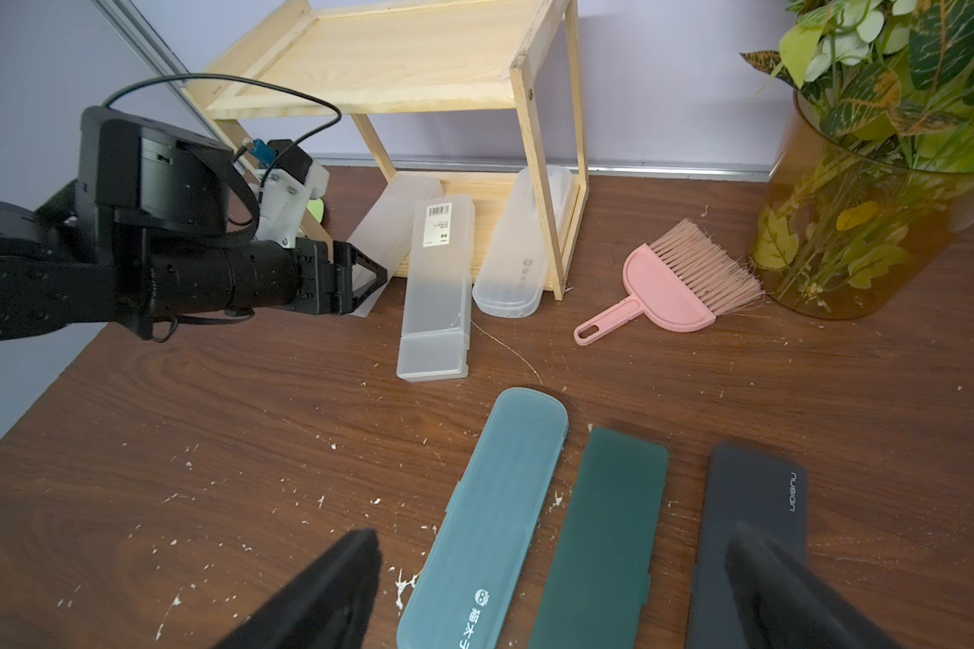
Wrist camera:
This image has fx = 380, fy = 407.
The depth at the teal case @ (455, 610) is 0.29 m.
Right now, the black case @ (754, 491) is 0.27 m from the gripper tips.
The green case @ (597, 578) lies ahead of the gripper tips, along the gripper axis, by 0.12 m.
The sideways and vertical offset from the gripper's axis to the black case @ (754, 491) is 0.17 m to the right and 0.14 m down.
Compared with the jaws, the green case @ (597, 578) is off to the right.
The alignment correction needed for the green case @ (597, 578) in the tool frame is 0.04 m to the right and 0.19 m down.
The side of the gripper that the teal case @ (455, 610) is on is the left.
